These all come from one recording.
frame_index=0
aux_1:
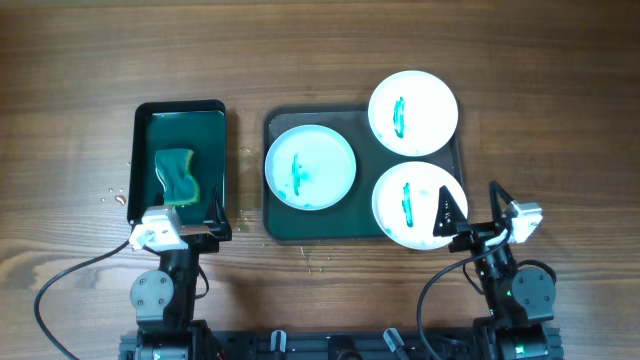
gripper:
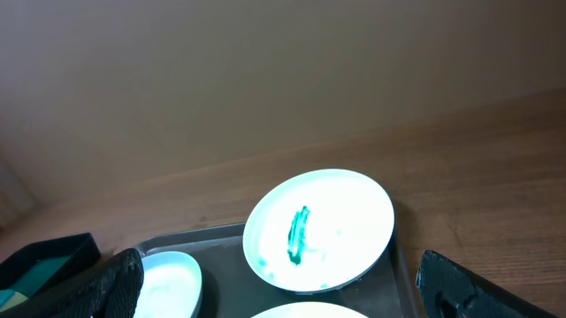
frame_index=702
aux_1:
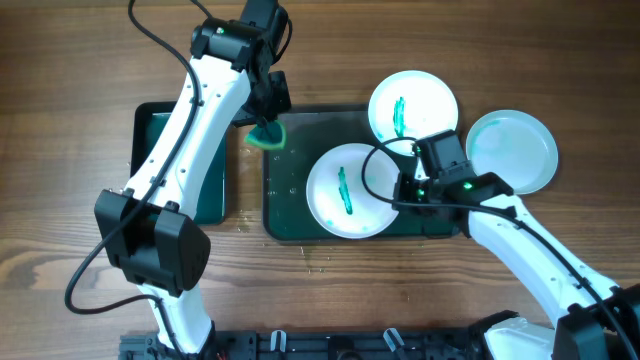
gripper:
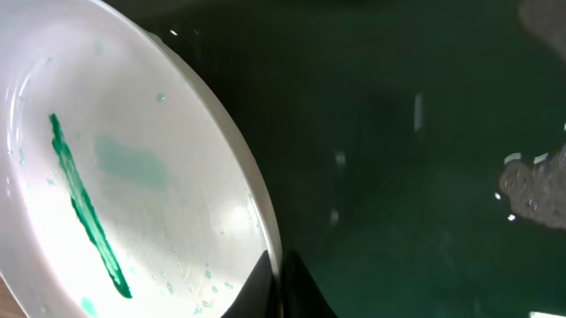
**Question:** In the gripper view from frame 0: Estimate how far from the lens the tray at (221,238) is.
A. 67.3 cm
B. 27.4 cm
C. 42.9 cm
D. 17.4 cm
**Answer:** C. 42.9 cm

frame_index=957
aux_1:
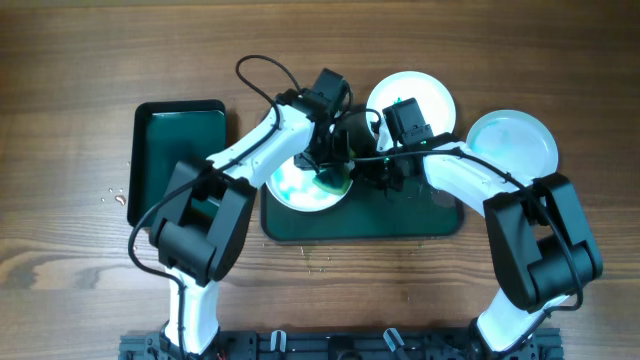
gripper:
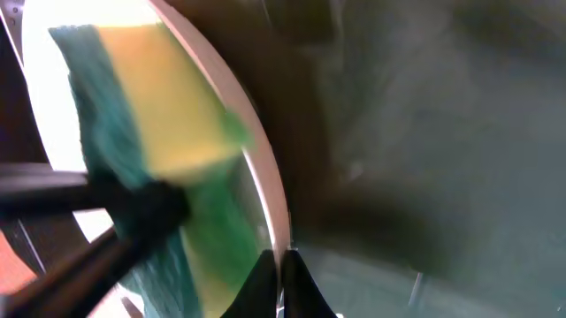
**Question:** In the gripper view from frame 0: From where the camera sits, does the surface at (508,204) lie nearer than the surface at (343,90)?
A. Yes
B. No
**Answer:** A. Yes

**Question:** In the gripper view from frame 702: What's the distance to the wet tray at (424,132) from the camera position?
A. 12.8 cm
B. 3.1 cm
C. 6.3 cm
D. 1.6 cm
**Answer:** A. 12.8 cm

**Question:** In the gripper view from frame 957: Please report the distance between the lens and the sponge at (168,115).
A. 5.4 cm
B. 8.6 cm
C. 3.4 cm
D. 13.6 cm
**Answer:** B. 8.6 cm

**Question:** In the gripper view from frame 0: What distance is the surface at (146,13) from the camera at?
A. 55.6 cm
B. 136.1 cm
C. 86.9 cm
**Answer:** A. 55.6 cm

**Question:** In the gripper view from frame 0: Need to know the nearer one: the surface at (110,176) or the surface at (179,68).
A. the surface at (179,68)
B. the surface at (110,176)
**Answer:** A. the surface at (179,68)

